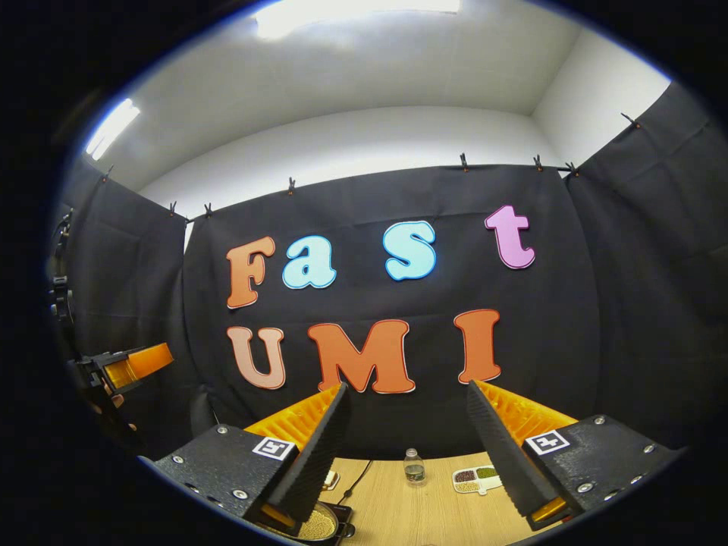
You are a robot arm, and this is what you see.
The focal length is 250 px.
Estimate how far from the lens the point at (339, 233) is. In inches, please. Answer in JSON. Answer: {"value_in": 36.2}
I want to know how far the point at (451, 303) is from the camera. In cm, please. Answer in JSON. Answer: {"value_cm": 80.8}
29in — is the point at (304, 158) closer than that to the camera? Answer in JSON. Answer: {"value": false}
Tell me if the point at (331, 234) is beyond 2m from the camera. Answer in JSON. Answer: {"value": false}
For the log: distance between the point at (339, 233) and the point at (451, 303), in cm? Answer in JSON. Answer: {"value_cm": 51.2}
